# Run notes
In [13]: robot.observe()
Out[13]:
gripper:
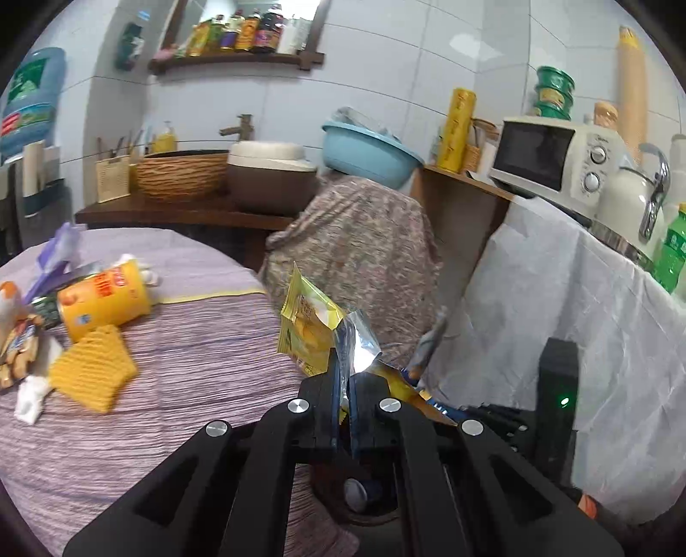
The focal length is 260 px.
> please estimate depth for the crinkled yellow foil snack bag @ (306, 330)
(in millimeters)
The crinkled yellow foil snack bag @ (306, 330) lies at roughly 152 millimeters from the camera.
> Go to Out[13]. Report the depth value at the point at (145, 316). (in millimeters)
Seen from the camera, the point at (145, 316) lies at a depth of 255 millimeters.
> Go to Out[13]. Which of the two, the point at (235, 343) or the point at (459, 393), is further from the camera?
Of the point at (235, 343) and the point at (459, 393), the one farther from the camera is the point at (459, 393).
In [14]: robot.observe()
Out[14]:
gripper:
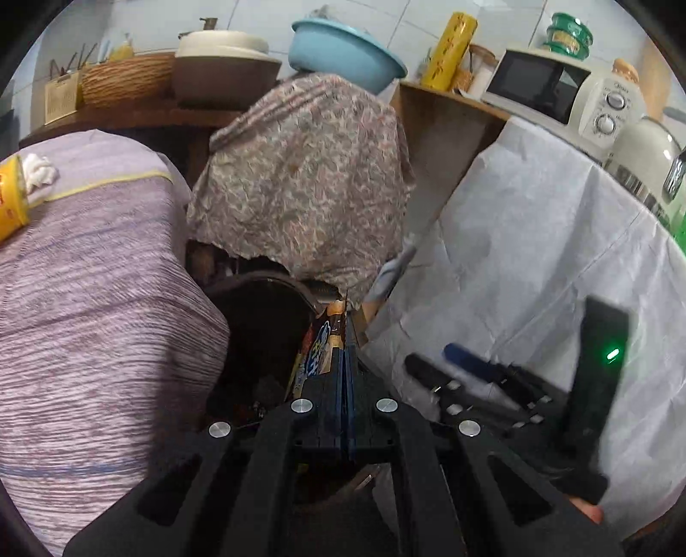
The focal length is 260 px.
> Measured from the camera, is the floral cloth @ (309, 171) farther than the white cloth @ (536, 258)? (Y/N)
Y
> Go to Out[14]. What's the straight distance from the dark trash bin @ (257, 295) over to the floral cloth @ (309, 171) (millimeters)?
The floral cloth @ (309, 171) lies at a distance from the dark trash bin @ (257, 295) of about 347 millimeters.
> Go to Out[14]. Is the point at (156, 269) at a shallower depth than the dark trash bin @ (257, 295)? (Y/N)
Y
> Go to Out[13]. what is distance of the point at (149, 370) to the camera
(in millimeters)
In camera coordinates, the point at (149, 370) has a depth of 198 millimeters.
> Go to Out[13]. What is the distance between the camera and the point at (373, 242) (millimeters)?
The camera is separated from the point at (373, 242) by 716 millimeters.
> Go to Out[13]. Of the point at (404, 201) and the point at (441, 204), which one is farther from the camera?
When the point at (441, 204) and the point at (404, 201) are compared by camera distance, the farther is the point at (441, 204).
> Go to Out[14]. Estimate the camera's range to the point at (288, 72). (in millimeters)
In camera coordinates, the point at (288, 72) has a depth of 559 millimeters.
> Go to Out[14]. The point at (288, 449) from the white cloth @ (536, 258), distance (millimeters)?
The distance separating the point at (288, 449) and the white cloth @ (536, 258) is roughly 428 millimeters.
